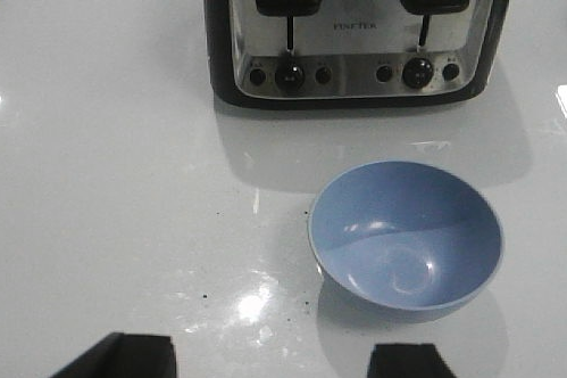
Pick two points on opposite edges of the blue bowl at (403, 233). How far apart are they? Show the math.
Physical size ≈ 13.3 cm
Edges: (309, 236), (501, 236)
Size in pixels = 501 − 309 = 192 px
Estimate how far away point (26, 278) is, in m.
0.44
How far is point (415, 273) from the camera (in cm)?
43.2
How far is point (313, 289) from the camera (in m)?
0.43
